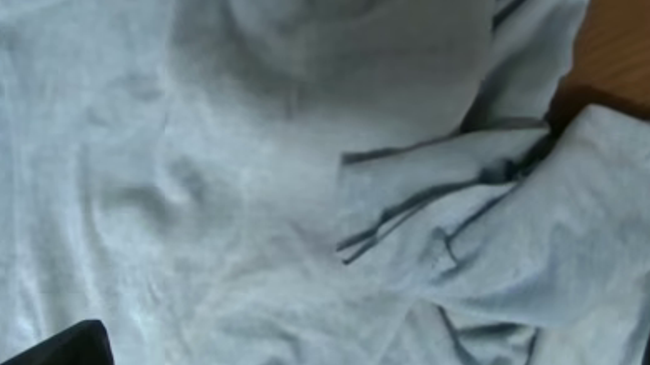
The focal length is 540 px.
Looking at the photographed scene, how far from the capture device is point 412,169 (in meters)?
0.23

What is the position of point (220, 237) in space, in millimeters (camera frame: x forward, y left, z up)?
(241, 44, -24)

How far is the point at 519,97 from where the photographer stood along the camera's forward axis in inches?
8.89

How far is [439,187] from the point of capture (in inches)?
9.08

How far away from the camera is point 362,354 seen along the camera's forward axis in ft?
0.77

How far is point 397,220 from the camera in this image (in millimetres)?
232

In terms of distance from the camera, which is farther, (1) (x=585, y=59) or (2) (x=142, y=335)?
(2) (x=142, y=335)

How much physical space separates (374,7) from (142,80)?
4.19 inches

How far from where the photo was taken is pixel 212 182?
241 millimetres

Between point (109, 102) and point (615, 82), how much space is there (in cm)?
22.1

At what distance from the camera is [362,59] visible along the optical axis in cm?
23.3

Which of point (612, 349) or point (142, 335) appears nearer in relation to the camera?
point (612, 349)

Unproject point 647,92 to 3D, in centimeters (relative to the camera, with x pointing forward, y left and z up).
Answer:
(22.0, -13.9, 3.9)

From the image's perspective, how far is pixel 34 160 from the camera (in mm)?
250

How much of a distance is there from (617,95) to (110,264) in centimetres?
23.2

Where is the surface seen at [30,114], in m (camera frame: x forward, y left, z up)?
(0.249, 0.129, 0.030)

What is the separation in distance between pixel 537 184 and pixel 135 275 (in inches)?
7.05

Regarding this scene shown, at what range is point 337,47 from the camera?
234 millimetres

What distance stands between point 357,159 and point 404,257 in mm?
47

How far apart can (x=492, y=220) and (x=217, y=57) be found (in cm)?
13.8
